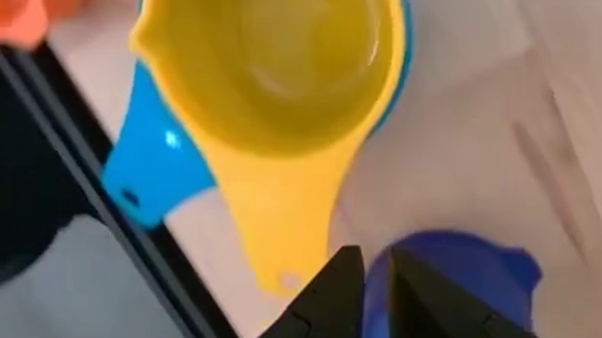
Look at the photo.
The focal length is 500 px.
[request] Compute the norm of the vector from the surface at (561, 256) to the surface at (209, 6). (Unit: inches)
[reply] Around 6.8 inches.
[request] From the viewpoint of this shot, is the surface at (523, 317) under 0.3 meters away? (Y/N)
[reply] Y
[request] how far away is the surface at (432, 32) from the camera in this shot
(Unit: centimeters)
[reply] 18.6 centimeters or so.
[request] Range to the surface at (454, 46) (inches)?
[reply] 7.3 inches from the camera.
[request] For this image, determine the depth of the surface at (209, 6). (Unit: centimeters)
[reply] About 17.3 centimeters.
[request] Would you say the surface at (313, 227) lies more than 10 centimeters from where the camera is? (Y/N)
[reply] Y
